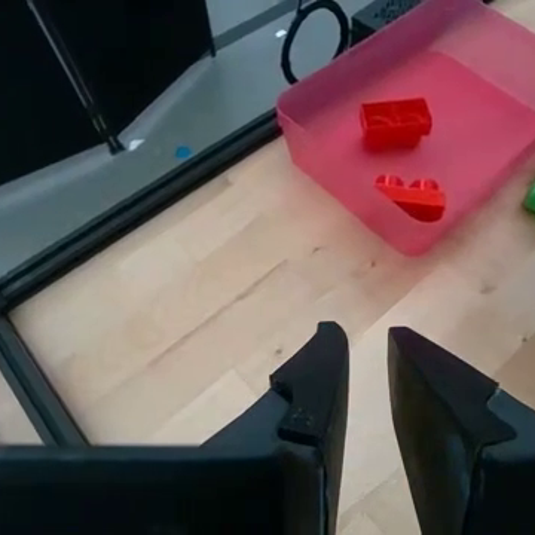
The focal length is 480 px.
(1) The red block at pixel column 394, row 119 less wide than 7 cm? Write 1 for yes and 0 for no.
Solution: 1
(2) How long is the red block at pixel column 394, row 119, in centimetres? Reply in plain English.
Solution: The estimate for the length of the red block at pixel column 394, row 119 is 6.8 cm.
